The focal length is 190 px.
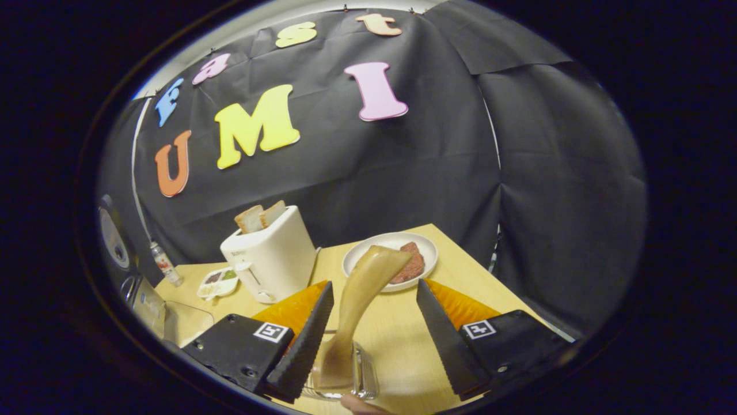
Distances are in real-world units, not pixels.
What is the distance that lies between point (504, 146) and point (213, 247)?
1322 millimetres

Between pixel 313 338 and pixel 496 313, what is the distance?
0.363 feet

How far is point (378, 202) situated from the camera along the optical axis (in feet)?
2.030

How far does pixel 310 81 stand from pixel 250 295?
782 millimetres

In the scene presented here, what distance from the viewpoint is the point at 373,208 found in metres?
0.624

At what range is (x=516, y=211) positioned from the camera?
23.33 inches

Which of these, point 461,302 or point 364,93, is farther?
point 364,93

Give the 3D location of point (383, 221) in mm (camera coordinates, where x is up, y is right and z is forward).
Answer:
(-40, 45, 639)

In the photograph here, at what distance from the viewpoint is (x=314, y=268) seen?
16.77 inches

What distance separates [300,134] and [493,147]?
2.442ft

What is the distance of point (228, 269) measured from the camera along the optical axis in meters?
0.430

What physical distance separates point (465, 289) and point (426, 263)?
0.345ft

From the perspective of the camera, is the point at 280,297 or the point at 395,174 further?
the point at 395,174

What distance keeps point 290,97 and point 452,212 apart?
2.573 feet

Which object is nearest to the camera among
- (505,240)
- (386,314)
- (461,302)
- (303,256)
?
(461,302)

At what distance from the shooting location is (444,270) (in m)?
0.328

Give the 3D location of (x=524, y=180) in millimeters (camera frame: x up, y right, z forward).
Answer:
(133, 587, 515)

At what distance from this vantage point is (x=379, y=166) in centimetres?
58.6

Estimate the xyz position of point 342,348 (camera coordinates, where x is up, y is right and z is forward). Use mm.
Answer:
(-118, -21, 102)

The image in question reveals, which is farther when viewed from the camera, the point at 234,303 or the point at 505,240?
the point at 505,240

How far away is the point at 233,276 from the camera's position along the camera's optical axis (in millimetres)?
386

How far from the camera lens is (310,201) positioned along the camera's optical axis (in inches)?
23.32

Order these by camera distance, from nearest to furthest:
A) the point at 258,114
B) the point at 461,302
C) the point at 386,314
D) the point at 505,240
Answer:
the point at 461,302, the point at 386,314, the point at 258,114, the point at 505,240
